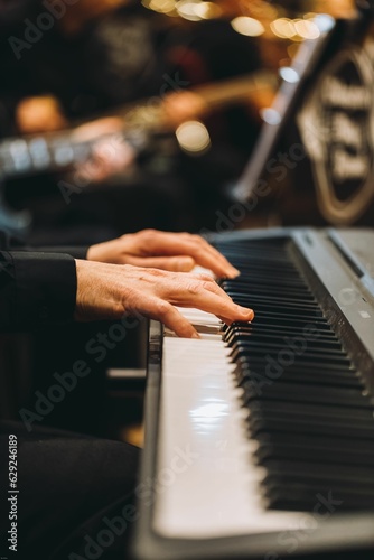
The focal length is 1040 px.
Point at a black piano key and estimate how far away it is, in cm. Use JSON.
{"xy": [301, 378], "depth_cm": 78.9}
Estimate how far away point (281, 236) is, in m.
1.165
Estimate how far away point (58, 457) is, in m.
0.850
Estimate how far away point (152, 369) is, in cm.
80.4
